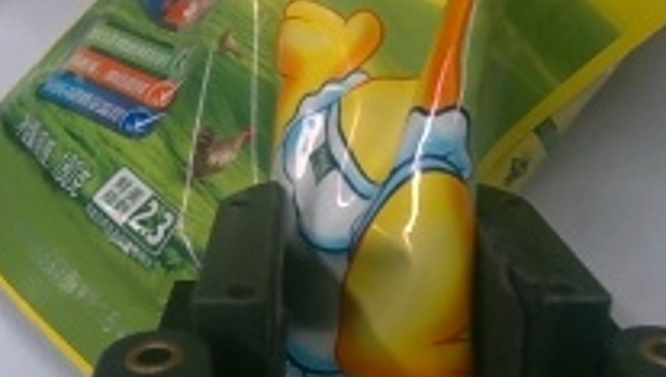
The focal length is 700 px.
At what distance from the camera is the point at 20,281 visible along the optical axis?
0.389ft

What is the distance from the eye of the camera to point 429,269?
0.079 metres

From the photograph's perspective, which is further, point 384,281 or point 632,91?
point 632,91

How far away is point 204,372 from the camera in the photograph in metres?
0.062

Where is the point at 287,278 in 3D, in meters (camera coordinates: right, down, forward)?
(-0.006, 0.011, 0.084)

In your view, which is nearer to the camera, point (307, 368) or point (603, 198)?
point (307, 368)

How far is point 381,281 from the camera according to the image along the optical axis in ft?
0.260

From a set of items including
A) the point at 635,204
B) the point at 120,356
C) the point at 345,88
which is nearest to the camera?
the point at 120,356

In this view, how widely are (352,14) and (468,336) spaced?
0.046 metres

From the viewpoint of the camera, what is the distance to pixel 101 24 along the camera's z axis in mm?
146

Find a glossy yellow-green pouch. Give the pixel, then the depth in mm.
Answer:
(384, 207), 81 mm

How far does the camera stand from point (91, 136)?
128 mm

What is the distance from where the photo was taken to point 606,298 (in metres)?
0.068

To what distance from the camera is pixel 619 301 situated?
0.115 meters

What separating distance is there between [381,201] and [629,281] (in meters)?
0.057

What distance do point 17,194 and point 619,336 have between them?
0.107 metres

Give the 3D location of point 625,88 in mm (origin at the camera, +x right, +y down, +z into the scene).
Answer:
(57, -19, 138)
